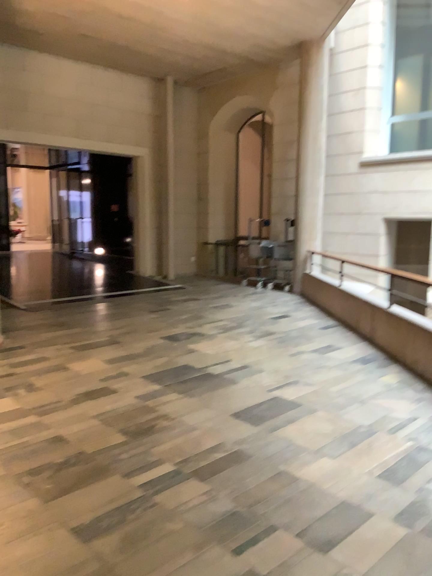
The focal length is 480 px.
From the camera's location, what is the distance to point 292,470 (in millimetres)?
2920

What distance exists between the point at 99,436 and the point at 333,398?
6.42 ft

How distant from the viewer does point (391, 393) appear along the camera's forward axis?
4.20 metres

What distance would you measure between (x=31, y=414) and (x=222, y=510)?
1.89 m

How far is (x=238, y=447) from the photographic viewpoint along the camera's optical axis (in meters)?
3.21

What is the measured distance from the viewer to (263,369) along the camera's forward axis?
4.78m

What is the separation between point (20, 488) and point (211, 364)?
246 cm

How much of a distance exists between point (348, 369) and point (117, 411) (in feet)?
7.79

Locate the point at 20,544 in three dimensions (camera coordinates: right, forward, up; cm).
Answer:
(-92, 225, -121)

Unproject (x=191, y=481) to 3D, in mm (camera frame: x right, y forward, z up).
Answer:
(-149, 2787, -1134)

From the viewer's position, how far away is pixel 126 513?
248 cm

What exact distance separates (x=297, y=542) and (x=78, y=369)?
3.02 meters

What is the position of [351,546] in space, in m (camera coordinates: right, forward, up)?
(0.63, 2.24, -1.22)

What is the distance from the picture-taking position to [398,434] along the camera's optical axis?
3.41m

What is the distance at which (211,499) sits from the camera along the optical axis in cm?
261

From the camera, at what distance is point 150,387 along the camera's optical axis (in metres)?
4.28

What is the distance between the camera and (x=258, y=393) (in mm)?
4168
